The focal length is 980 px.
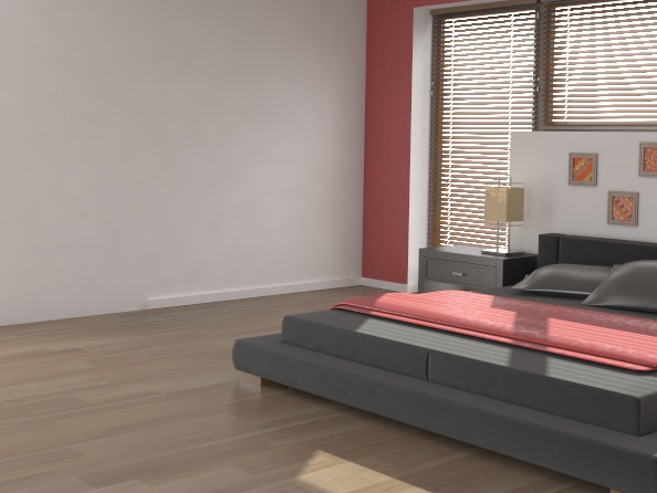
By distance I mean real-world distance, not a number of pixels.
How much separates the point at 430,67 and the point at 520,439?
172 inches

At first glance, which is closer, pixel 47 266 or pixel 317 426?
pixel 317 426

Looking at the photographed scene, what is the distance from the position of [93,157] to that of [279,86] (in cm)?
154

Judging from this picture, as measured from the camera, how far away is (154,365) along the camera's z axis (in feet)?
16.0

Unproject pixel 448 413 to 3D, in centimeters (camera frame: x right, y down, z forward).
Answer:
(43, 60, 358)

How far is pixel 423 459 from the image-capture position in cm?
351

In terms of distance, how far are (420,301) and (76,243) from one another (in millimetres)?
2426

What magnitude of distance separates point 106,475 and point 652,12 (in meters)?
4.28

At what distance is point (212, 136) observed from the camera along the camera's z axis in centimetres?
663

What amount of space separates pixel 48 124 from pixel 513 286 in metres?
2.89

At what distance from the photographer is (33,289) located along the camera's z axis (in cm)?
590

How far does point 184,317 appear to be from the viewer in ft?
20.2

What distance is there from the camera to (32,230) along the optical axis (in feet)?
19.2

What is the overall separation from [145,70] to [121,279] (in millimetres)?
1345

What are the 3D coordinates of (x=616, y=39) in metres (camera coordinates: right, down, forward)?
(1.79, -1.29, 6.02)

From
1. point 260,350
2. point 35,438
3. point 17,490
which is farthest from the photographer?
point 260,350

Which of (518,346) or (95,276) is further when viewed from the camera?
(95,276)

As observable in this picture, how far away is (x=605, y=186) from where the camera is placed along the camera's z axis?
5841mm

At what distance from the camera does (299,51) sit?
7047 millimetres

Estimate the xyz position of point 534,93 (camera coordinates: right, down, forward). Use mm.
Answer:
(1393, -1034, 6559)

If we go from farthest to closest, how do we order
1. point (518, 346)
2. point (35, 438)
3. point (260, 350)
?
point (260, 350)
point (518, 346)
point (35, 438)

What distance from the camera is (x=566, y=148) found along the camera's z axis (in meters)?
6.03
